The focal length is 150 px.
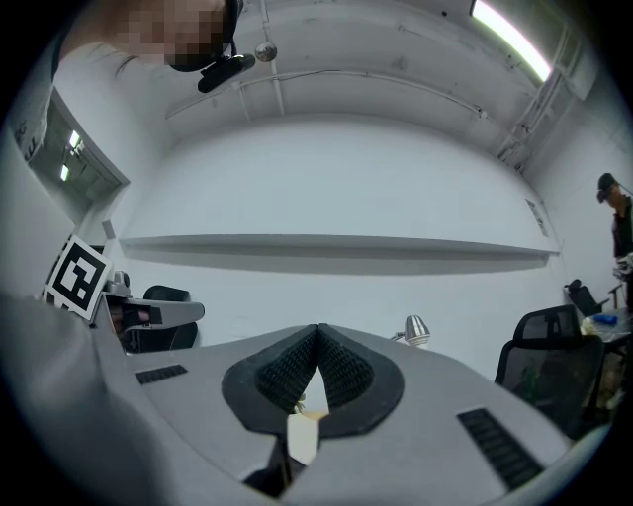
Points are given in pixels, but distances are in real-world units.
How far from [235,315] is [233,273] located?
0.830ft

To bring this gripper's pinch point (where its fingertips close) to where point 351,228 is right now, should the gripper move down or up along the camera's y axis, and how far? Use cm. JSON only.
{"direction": "up", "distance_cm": 17.1}

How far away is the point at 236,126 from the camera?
53.94 inches

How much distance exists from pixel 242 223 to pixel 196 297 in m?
0.573

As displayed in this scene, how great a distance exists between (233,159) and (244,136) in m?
0.430

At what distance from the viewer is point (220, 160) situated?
1.067 m

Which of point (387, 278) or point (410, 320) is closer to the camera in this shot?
point (410, 320)

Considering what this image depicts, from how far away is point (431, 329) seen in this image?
0.668 metres

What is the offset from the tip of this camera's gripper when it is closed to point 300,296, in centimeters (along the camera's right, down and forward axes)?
(-8.9, 18.8, 66.9)

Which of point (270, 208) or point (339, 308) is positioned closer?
point (339, 308)

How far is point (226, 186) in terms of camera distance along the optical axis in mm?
914

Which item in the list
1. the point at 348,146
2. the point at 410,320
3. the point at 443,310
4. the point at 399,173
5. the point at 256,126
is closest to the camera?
the point at 410,320

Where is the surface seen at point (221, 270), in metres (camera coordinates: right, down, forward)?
(-0.613, 0.116, 0.843)

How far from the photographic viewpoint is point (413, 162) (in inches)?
38.33

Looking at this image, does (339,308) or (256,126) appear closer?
(339,308)

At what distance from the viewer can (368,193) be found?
32.95 inches

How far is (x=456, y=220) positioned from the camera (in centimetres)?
75.1

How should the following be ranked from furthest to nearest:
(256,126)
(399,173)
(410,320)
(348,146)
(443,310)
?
(256,126) > (348,146) > (399,173) > (443,310) > (410,320)

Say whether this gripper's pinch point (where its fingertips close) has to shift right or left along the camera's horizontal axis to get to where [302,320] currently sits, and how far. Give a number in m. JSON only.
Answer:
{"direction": "left", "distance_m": 0.076}

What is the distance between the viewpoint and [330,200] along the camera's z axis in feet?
2.688

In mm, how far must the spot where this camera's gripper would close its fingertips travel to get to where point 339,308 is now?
694

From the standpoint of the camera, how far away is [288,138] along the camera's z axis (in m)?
1.126

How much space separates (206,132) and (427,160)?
264.4 centimetres

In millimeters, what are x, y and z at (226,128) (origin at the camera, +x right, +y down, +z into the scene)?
(-1134, -1532, 1370)

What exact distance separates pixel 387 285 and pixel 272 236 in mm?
682

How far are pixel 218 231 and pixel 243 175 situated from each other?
0.478 m

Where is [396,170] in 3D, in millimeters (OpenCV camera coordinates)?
(559, -586, 925)
